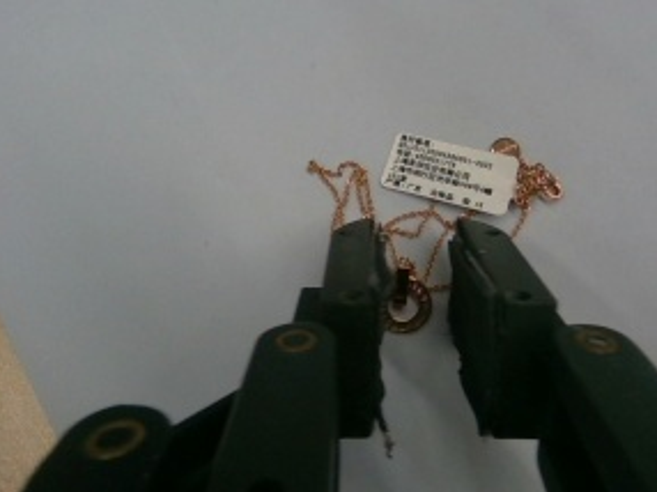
Estimate the physical length of the white paper tag from the picture. No need to be exact. Reply in plain English.
31 mm end to end.

